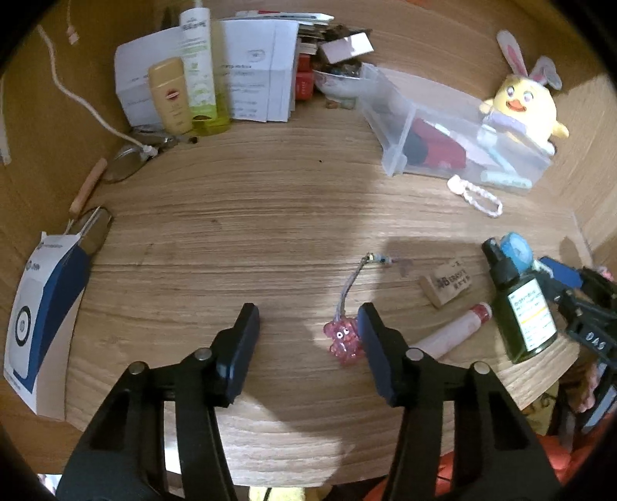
> Say whether the pink bear charm at (343, 341) is located less than 20 cm from the camera that shot this.
Yes.
> What's the range from the camera to the point at (418, 311) in centimetres?
13.6
> What's the extra depth of the point at (211, 300) beyond the point at (306, 400) in centimetres?
2.9
> Would you say the point at (176, 369) sits under 3 cm away from the camera?
No.
> Say the depth of the point at (260, 397). Give it in centimetres.
10.4
> How distant is the pink bear charm at (343, 341) from the point at (418, 311) in centimetres?
5.4
> Which object, the point at (325, 335) or the point at (407, 348), has more distance to the camera?
point at (325, 335)
> Quick check: how far is the point at (176, 369) from the point at (211, 300) in centimetres?
7.3
